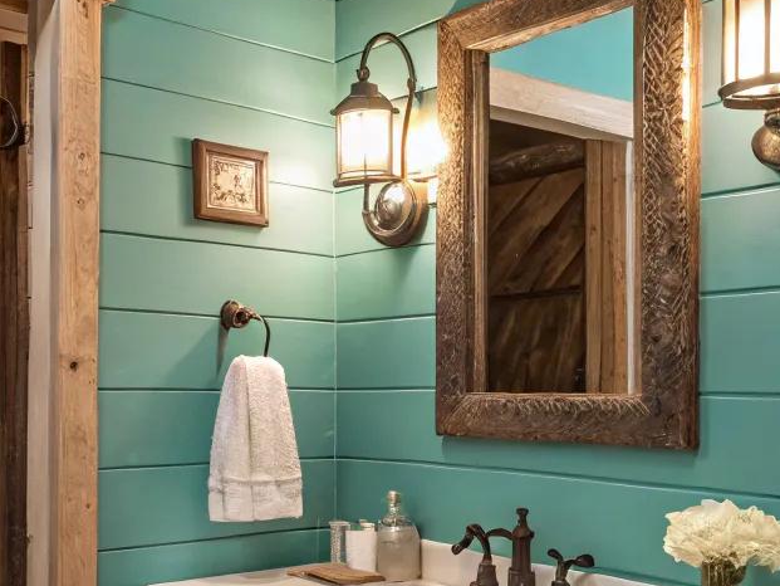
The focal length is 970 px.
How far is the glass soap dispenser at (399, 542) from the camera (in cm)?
210.0
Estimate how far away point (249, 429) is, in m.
2.090
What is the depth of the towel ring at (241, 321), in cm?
220.1
